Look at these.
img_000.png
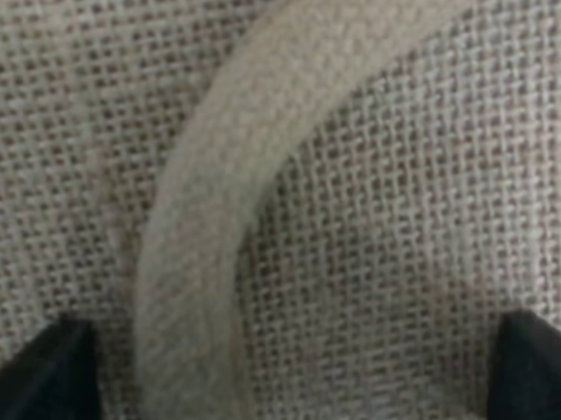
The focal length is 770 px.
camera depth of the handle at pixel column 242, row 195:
10.7 centimeters.
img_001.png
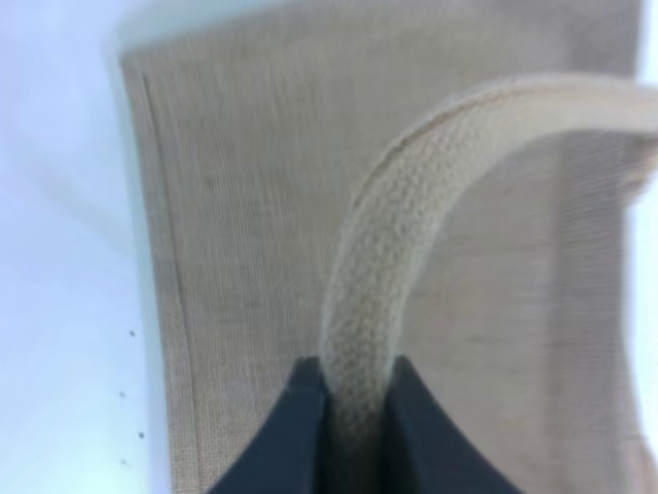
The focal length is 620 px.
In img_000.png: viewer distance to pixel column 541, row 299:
11.4 centimeters.
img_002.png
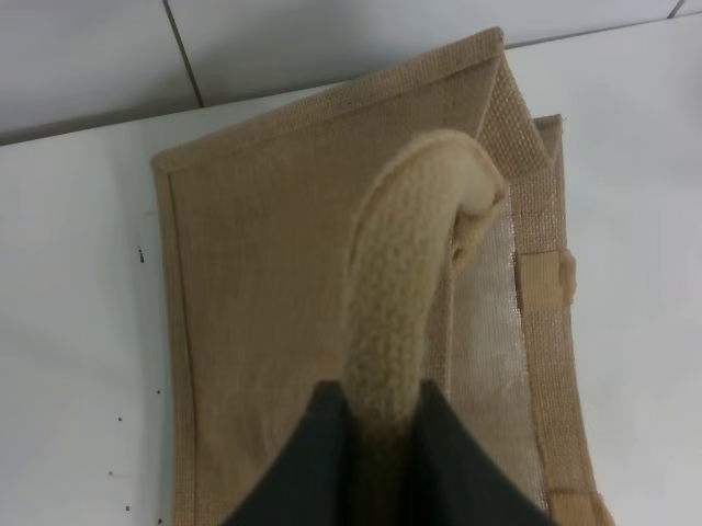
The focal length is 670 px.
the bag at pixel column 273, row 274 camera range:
44.0 centimeters.
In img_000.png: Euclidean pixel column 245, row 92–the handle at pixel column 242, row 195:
1.4 centimeters.
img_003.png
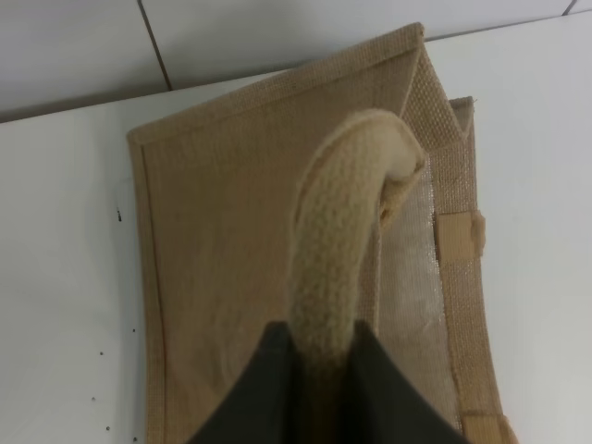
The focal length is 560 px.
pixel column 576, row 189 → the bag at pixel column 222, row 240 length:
32.5 centimeters.
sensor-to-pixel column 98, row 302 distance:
49.5 centimeters.
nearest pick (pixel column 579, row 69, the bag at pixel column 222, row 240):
The bag at pixel column 222, row 240.
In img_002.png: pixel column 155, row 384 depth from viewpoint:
49.0 centimeters.
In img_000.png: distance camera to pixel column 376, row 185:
10.9 centimeters.
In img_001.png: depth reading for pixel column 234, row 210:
37.9 centimeters.
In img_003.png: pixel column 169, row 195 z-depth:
47.8 centimeters.
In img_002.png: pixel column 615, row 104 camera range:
53.9 centimeters.
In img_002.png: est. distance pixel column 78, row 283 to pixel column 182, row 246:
8.9 centimeters.
